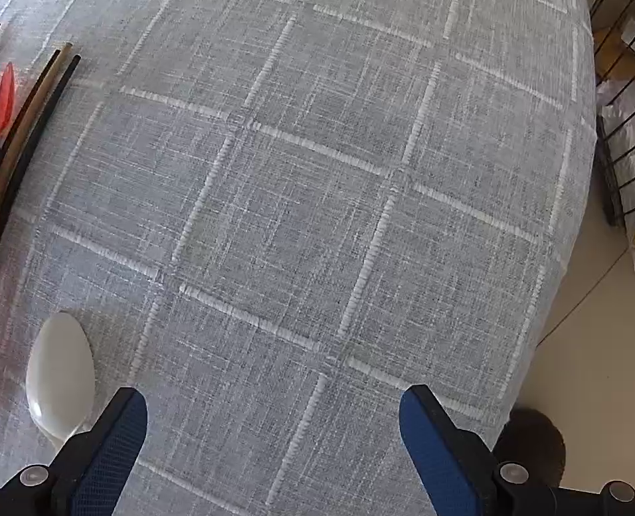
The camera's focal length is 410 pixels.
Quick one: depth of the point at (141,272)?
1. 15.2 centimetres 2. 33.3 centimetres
1.
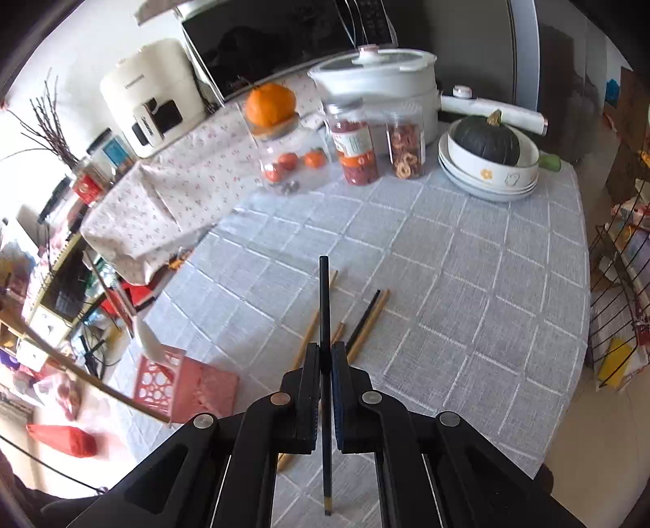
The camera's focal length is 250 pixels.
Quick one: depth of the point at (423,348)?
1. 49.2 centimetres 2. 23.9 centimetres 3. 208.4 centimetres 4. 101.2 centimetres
2.
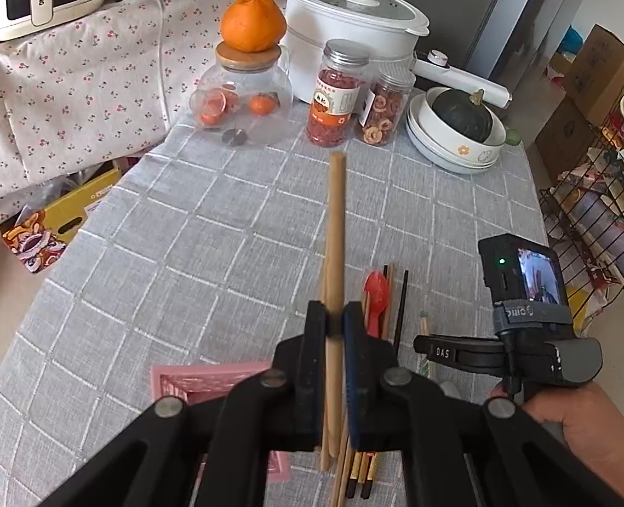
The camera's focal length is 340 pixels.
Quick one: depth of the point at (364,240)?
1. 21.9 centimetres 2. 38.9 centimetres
2.
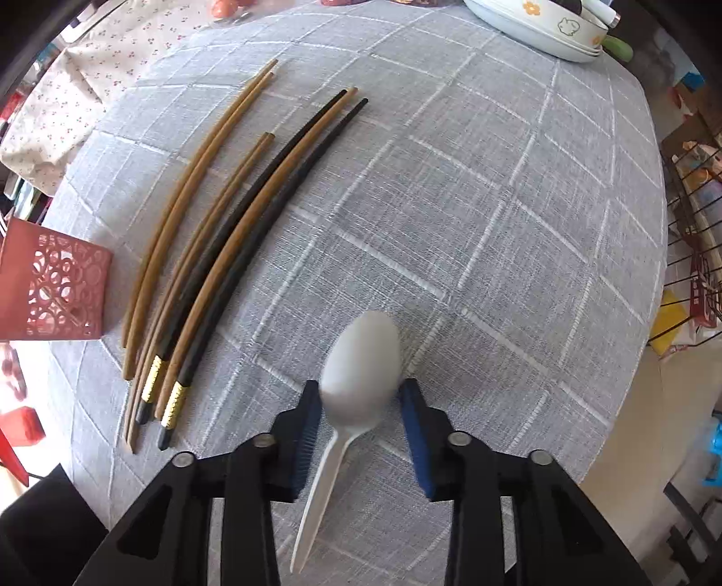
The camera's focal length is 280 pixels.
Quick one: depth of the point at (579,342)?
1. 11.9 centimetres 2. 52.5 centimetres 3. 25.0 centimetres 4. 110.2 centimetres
1.
